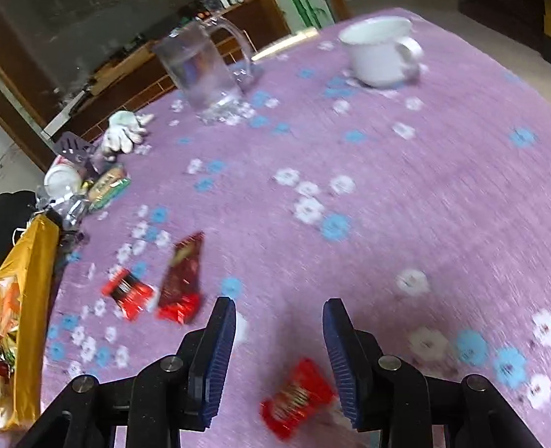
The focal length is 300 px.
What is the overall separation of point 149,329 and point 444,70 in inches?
15.73

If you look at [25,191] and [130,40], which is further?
[25,191]

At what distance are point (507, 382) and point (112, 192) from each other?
1.691 ft

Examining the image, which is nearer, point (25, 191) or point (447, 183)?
point (447, 183)

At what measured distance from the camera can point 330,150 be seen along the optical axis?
0.273 metres

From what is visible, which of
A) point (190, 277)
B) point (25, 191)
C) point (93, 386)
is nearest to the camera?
point (93, 386)

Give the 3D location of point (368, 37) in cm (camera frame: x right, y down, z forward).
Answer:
(10.8, -21.7, 29.4)

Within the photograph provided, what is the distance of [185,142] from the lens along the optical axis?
426 mm

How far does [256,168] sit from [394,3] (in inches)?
144.53

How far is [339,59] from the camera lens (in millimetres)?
390

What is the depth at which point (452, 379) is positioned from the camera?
120 mm

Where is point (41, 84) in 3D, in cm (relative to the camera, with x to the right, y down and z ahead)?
(-125.4, -75.4, 114.0)

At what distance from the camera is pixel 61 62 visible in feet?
3.649

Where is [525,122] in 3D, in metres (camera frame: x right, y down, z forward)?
(0.213, -0.087, 0.183)

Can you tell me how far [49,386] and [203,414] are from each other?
0.284 meters

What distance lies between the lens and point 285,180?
27.5 cm

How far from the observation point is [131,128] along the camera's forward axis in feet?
1.762

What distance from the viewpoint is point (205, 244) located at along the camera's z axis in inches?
10.48

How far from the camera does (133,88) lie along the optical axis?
107.2 centimetres

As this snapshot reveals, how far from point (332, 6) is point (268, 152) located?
1090 millimetres

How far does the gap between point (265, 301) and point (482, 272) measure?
141 millimetres

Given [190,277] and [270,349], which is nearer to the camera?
[270,349]

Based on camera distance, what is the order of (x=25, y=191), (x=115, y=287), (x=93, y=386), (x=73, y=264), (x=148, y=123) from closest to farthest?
(x=93, y=386)
(x=115, y=287)
(x=73, y=264)
(x=148, y=123)
(x=25, y=191)
